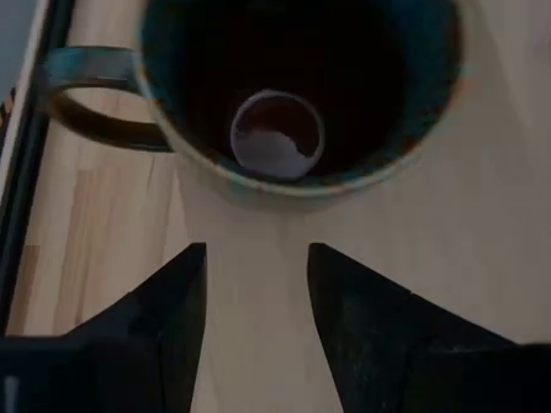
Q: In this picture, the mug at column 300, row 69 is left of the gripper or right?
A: right
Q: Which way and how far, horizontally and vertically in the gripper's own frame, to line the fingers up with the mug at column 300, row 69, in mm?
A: right: 27, then up: 46
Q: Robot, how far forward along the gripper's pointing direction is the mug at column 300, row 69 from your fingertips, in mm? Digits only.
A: 119
